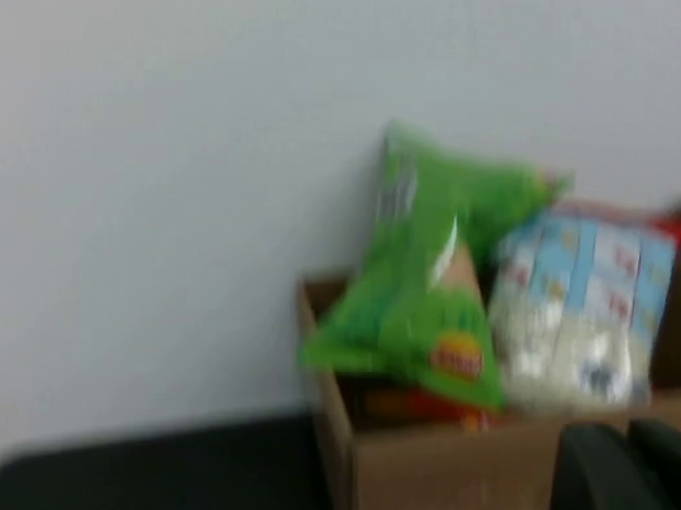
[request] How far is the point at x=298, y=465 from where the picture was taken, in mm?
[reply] 628 millimetres
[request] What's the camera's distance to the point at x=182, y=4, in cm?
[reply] 50.2 centimetres
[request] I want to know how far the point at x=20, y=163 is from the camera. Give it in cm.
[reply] 52.9 centimetres
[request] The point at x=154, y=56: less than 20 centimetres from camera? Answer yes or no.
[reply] no
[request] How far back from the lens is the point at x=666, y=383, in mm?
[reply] 674 millimetres
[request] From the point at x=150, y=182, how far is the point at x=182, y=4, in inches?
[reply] 5.0 inches
